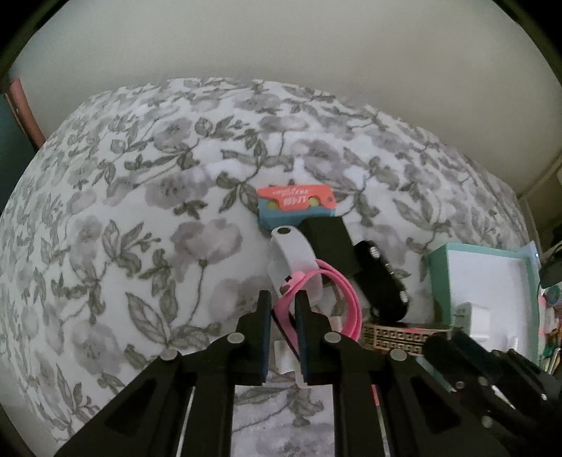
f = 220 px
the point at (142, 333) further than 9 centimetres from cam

yes

